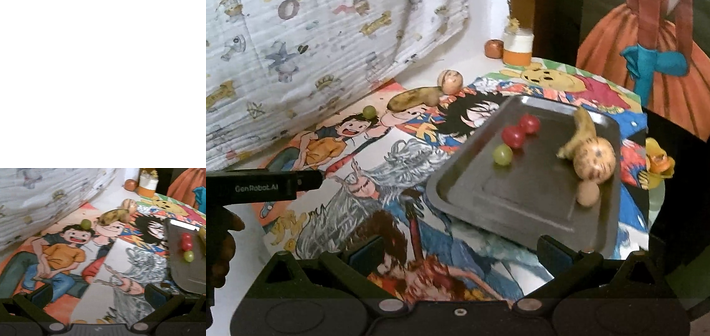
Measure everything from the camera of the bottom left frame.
distance the green grape at (188, 255) to the round tan fruit at (129, 205) - 0.219m
measured depth of the green grape at (188, 255) - 0.285m
the spotted banana at (114, 217) distance from viewpoint - 0.367m
depth at the dark metal tray at (200, 284) - 0.241m
distance camera to the round tan fruit at (129, 205) - 0.401m
